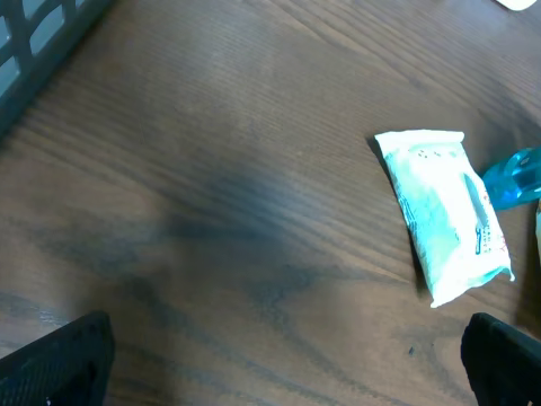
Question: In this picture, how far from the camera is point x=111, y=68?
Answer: Approx. 0.219 meters.

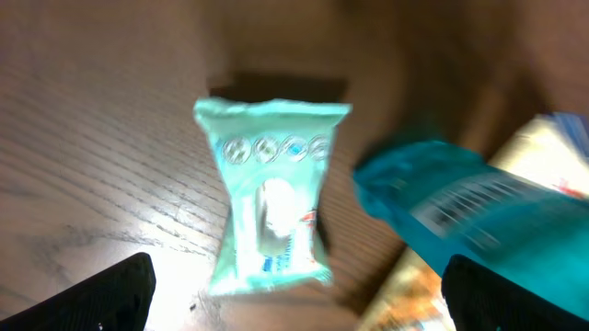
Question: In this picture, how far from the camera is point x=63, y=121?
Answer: Approx. 0.165 meters.

